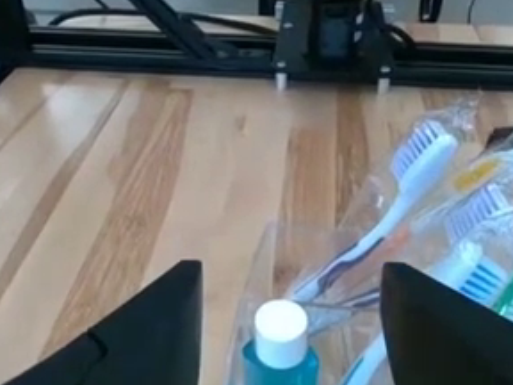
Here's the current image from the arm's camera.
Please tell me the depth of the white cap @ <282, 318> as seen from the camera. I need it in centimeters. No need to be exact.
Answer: 25 centimeters
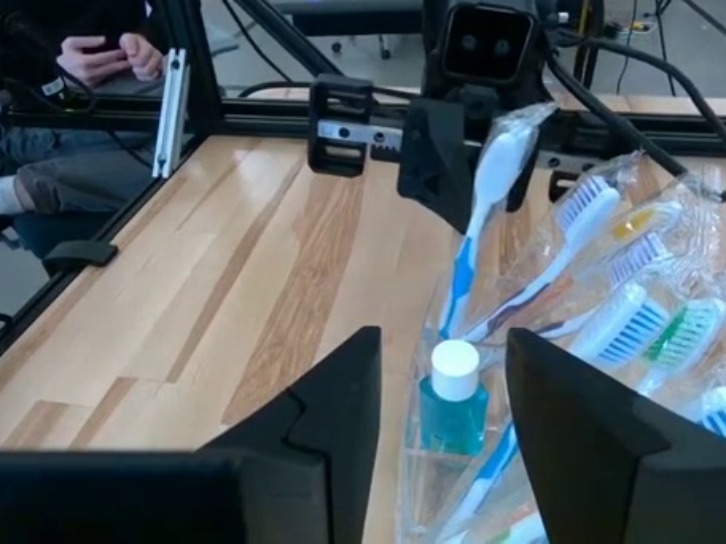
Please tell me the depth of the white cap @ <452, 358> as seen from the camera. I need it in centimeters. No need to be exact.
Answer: 24 centimeters
